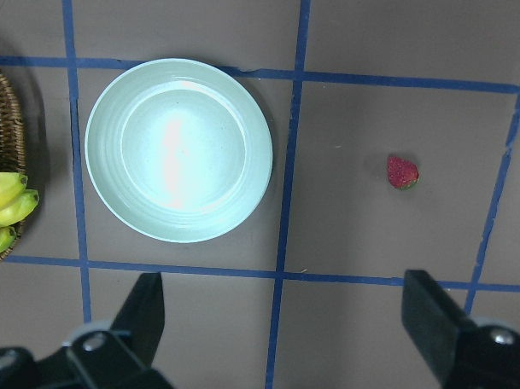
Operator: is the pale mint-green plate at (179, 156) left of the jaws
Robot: yes
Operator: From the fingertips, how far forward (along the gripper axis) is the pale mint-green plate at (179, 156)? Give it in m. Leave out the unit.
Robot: 0.281
